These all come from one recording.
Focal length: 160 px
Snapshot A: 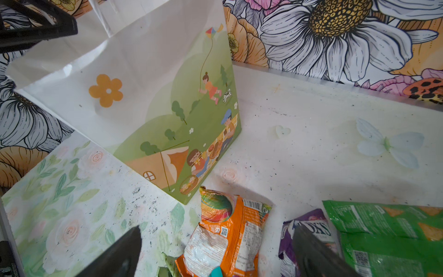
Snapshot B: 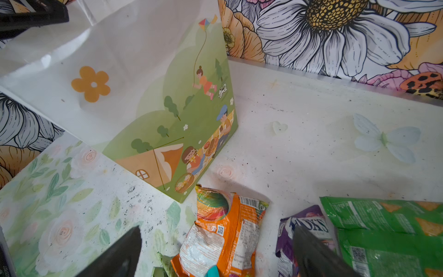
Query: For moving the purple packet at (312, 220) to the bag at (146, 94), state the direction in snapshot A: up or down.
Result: Up.
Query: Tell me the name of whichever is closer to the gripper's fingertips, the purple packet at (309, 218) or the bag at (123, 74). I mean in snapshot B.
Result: The bag.
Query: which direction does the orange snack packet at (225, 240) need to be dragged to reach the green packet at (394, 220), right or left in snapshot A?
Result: Right.
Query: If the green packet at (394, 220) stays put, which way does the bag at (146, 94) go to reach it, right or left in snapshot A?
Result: Right.
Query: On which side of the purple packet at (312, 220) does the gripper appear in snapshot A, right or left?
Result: Left.
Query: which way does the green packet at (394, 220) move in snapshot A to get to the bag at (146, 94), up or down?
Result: Up.
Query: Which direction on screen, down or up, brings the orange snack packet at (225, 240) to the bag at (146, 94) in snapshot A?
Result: Up.
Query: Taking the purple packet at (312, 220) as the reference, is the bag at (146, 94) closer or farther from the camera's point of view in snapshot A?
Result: Closer.
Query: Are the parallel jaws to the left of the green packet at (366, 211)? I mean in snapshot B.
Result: Yep.
